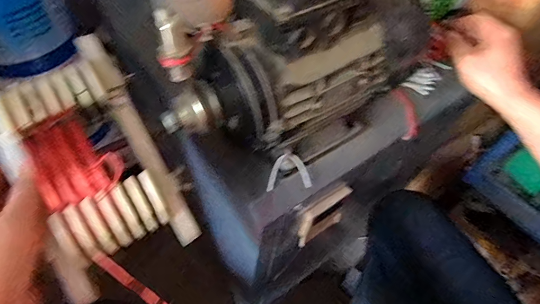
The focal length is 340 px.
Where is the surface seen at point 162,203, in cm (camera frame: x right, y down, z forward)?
(-9.0, 4.3, 28.0)

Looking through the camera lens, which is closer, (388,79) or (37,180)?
(37,180)

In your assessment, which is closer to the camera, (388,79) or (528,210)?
(388,79)

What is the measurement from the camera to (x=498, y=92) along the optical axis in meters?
0.419

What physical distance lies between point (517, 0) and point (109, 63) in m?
0.521

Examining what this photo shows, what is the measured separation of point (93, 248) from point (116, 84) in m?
0.144

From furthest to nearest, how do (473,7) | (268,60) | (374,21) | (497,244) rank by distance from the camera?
(497,244) → (473,7) → (374,21) → (268,60)

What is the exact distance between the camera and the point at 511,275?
709 millimetres

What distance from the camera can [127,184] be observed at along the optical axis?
0.873ft

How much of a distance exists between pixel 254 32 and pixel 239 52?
23 mm

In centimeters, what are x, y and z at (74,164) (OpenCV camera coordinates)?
(-15.0, 0.9, 25.3)

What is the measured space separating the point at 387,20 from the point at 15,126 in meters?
0.342

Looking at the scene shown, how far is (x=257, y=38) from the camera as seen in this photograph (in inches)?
11.74

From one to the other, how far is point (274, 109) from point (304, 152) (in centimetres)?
9.8

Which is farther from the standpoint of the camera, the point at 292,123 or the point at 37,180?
the point at 292,123

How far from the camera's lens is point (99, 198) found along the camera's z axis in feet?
0.831

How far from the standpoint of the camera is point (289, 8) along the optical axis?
10.85 inches

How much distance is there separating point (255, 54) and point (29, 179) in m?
0.202

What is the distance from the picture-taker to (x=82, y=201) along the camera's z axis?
247mm

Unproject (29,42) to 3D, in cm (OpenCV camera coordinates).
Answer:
(-41.9, -19.1, 56.8)

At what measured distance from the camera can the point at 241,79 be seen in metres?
0.294

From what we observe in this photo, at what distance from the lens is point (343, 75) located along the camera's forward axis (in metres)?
0.327

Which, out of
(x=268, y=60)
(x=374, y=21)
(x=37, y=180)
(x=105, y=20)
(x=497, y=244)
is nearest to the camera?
(x=37, y=180)
